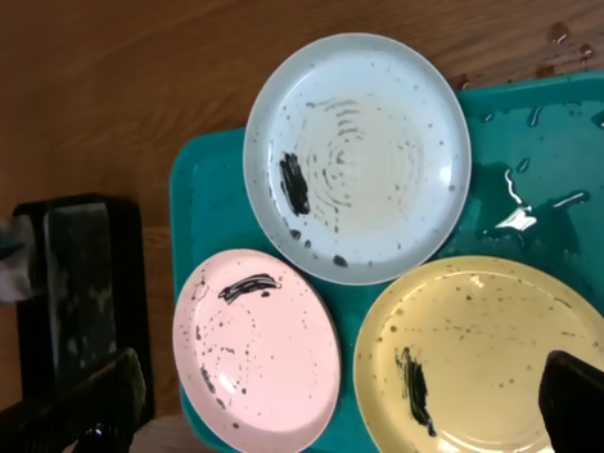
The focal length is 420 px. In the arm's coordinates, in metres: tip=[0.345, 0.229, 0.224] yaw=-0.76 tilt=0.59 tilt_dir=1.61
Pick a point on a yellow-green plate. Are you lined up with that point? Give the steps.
Yellow-green plate: at (496, 357)
Spot straight below the gripper: (472, 263)
Offset right in the picture ≈ 0.016 m
Offset up in the picture ≈ -0.068 m
Picture right, in the arm's axes = (cos(yaw), sin(yaw)) = (cos(-0.76), sin(-0.76)) = (0.725, -0.689)
Picture up, in the arm's axes = (-sin(yaw), cos(yaw)) = (0.689, 0.725)
Move = offset right × picture right + offset up × picture up = 0.016 × (0.725, -0.689) + (-0.068) × (0.689, 0.725) = (-0.035, -0.060) m
Target = tip + move = (0.345, 0.229) + (-0.035, -0.060) = (0.310, 0.169) m
Distance to move = √((-0.035)² + (-0.060)²) = 0.069 m
Lined up (within 0.02 m)? 0.069 ≥ 0.02, so no
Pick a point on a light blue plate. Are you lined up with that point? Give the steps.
Light blue plate: at (359, 157)
Spot straight below the gripper: (472, 263)
Offset right in the picture ≈ -0.087 m
Offset up in the picture ≈ 0.076 m
Picture right, in the arm's axes = (cos(yaw), sin(yaw)) = (cos(-0.76), sin(-0.76)) = (0.725, -0.689)
Picture up, in the arm's axes = (-sin(yaw), cos(yaw)) = (0.689, 0.725)
Move = offset right × picture right + offset up × picture up = -0.087 × (0.725, -0.689) + 0.076 × (0.689, 0.725) = (-0.011, 0.115) m
Target = tip + move = (0.345, 0.229) + (-0.011, 0.115) = (0.334, 0.344) m
Distance to move = √((-0.011)² + 0.115²) = 0.116 m
Lined up (within 0.02 m)? 0.116 ≥ 0.02, so no
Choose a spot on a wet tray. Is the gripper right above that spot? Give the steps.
Wet tray: at (575, 157)
Spot straight below the gripper: (472, 263)
Offset right in the picture ≈ 0.061 m
Offset up in the picture ≈ 0.071 m
Picture right, in the arm's axes = (cos(yaw), sin(yaw)) = (cos(-0.76), sin(-0.76)) = (0.725, -0.689)
Picture up, in the arm's axes = (-sin(yaw), cos(yaw)) = (0.689, 0.725)
Move = offset right × picture right + offset up × picture up = 0.061 × (0.725, -0.689) + 0.071 × (0.689, 0.725) = (0.093, 0.009) m
Target = tip + move = (0.345, 0.229) + (0.093, 0.009) = (0.438, 0.238) m
Distance to move = √(0.093² + 0.009²) = 0.093 m
Lined up (within 0.02 m)? 0.093 ≥ 0.02, so no
